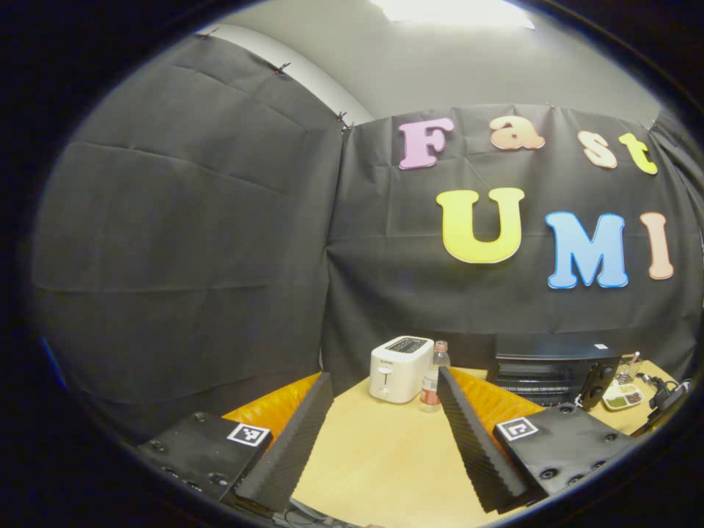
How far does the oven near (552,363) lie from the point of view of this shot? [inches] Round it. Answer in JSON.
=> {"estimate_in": 13}
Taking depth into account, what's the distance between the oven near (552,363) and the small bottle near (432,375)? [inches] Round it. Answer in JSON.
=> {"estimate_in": 12}
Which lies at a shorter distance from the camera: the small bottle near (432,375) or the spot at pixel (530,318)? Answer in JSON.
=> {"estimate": "small bottle near (432,375)"}
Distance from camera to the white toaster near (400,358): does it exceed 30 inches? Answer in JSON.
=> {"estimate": false}
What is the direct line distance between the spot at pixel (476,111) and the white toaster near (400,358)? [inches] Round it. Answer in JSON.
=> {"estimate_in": 52}
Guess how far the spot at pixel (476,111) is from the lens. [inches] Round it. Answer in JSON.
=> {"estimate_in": 33}
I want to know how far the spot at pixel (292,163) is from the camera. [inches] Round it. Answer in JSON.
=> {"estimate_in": 35}
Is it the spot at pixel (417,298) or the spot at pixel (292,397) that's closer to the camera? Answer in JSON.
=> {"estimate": "spot at pixel (292,397)"}
